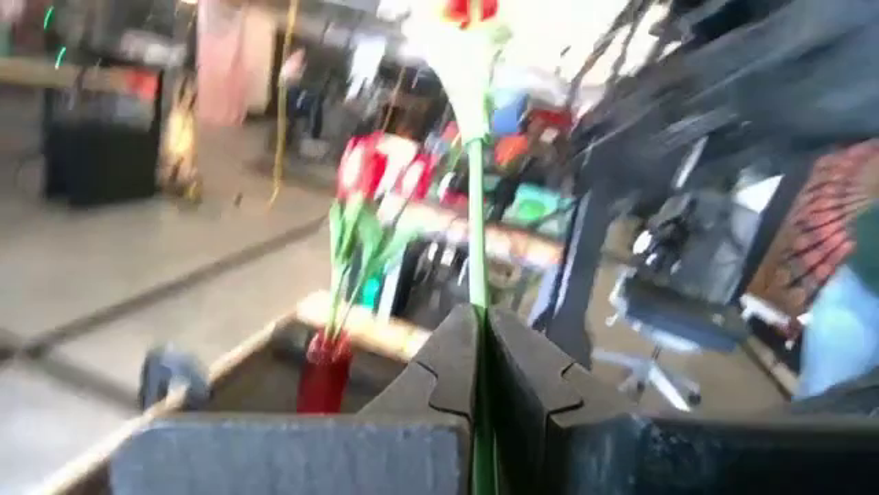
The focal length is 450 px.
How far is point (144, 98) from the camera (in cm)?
353.0
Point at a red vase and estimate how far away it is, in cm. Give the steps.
Position in the image: (322, 378)
Edge pixels: (302, 371), (348, 379)
Size in pixels = √((348 - 302)² + (379 - 371)²) = 47 px
True size ≈ 5.0 cm
Distance from the camera = focal length × true size / size in pixels = 450 × 5.0 / 47 = 47.9 cm
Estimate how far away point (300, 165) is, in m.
5.339
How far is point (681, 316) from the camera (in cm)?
204.0
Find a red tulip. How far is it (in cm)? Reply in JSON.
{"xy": [364, 160], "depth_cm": 37.1}
